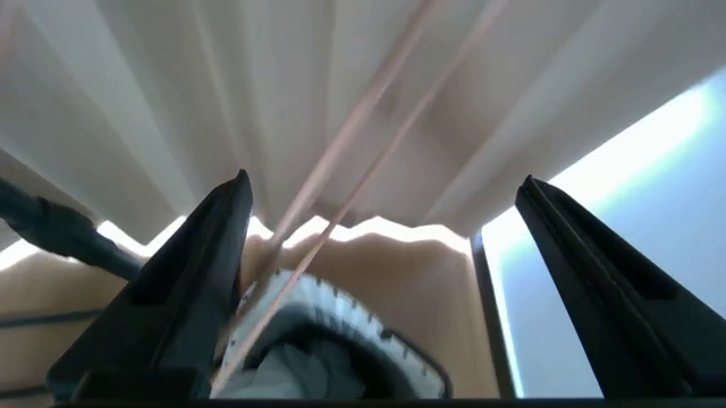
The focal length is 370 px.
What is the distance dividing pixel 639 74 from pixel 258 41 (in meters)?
0.587

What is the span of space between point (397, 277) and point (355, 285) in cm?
13.3

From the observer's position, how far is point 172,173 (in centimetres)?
70.4

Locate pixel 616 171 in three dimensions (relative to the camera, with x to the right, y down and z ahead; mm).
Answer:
(477, -59, 684)

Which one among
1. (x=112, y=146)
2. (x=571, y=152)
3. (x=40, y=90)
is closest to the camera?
(x=40, y=90)

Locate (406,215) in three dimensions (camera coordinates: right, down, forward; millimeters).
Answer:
(141, 38, 1137)

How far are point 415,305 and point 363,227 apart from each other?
282 millimetres

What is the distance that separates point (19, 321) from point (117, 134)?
63.9cm

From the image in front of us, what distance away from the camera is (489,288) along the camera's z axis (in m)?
1.079

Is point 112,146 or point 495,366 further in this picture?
point 495,366

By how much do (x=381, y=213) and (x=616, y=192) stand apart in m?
0.603

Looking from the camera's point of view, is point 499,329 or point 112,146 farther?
point 499,329

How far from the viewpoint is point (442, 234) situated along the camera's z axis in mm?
1191

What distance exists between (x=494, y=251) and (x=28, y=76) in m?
1.037

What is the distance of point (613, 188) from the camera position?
2.257ft

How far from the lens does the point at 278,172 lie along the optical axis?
31.68 inches

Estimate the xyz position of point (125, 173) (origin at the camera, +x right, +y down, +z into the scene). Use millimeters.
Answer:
(-423, -53, 661)

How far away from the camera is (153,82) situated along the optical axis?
0.477 metres

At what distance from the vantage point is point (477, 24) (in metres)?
0.513

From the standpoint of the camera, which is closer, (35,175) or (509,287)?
(35,175)

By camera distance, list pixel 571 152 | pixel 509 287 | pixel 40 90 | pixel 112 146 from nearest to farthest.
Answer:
1. pixel 40 90
2. pixel 112 146
3. pixel 571 152
4. pixel 509 287

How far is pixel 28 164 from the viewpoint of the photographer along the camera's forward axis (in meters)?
0.596

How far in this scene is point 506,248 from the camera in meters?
1.010
